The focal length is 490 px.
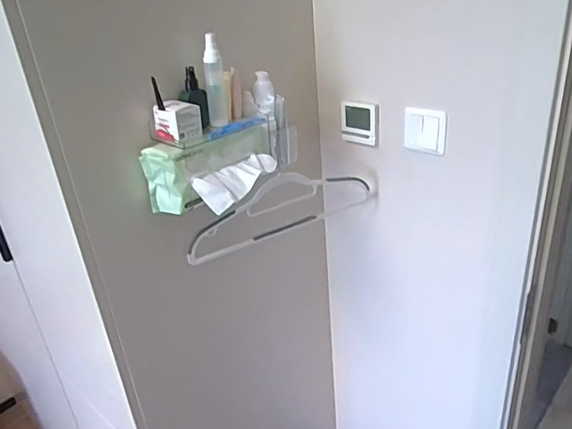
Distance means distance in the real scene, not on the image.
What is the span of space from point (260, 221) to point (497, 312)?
1.672 ft

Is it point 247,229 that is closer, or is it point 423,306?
point 247,229

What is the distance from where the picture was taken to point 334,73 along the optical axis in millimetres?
1045

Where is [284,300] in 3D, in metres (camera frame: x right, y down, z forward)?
(-0.005, 0.229, 1.307)

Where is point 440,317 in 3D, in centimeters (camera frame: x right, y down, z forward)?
(35.7, 23.8, 113.9)

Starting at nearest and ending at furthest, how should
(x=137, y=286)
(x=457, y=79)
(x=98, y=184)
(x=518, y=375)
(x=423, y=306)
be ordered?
1. (x=98, y=184)
2. (x=457, y=79)
3. (x=137, y=286)
4. (x=518, y=375)
5. (x=423, y=306)

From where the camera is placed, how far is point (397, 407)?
137.2cm

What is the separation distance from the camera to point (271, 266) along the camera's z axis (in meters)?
1.228

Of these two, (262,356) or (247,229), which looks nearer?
(247,229)

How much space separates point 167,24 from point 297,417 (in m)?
1.168

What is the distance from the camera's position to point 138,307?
99.8 cm

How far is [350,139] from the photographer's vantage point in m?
1.069

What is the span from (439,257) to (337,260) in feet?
0.965

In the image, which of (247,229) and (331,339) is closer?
(247,229)

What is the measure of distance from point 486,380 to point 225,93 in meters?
0.825

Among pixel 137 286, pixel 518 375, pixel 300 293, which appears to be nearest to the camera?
pixel 137 286

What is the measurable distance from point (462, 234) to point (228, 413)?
779 millimetres

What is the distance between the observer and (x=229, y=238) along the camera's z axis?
3.107 feet

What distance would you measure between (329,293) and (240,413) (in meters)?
0.408

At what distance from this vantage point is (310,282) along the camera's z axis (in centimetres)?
132.9

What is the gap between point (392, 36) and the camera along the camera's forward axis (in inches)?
36.86

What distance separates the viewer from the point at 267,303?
127.5cm

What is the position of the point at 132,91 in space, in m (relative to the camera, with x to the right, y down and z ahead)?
(-0.239, -0.192, 0.769)
